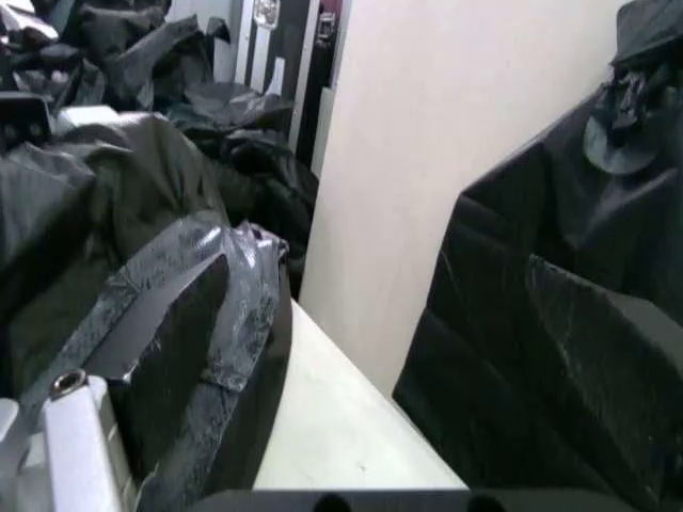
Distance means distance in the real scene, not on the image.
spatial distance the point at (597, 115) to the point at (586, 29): 8cm
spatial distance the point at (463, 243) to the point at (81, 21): 111cm
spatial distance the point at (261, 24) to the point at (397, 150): 79cm
